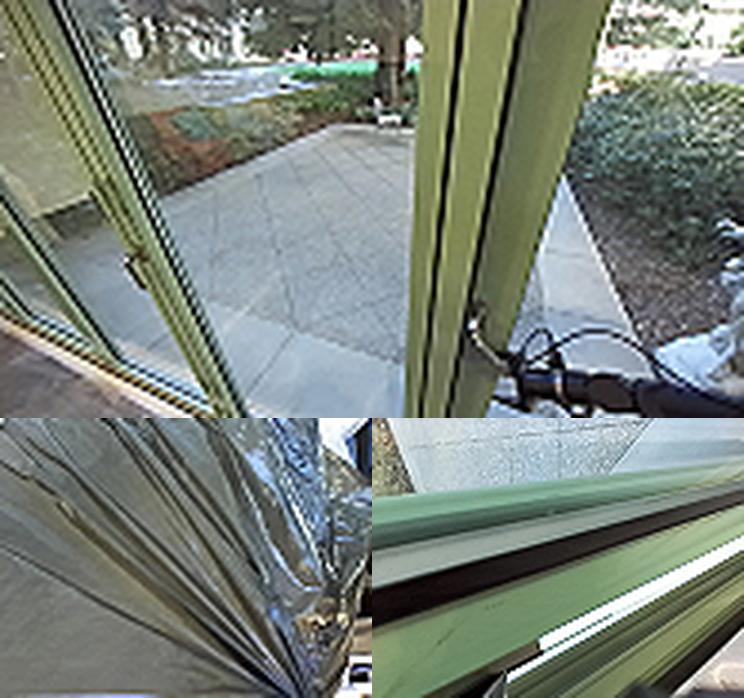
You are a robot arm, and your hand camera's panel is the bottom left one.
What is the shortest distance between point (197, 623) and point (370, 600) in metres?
0.443

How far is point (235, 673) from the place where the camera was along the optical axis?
0.387ft

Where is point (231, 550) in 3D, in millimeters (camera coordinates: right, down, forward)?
(18, -3, 130)

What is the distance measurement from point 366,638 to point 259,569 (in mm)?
453

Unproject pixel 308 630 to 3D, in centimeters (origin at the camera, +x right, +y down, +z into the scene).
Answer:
(4.6, 2.7, 12.6)

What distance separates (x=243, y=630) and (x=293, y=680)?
24 mm

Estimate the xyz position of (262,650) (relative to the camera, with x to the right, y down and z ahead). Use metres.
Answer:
(0.027, 0.032, 0.119)

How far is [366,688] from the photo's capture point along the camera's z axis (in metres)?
0.486

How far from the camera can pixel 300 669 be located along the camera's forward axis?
0.118m

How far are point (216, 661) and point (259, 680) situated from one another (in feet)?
0.051

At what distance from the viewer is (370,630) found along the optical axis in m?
0.491

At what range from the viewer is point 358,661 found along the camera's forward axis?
49.0cm

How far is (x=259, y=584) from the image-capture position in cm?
12.6

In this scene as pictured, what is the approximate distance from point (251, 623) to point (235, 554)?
2.6 cm

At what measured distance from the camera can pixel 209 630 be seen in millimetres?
123

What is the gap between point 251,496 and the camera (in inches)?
5.39

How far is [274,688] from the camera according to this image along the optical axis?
115 millimetres

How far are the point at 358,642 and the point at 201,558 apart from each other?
462 mm
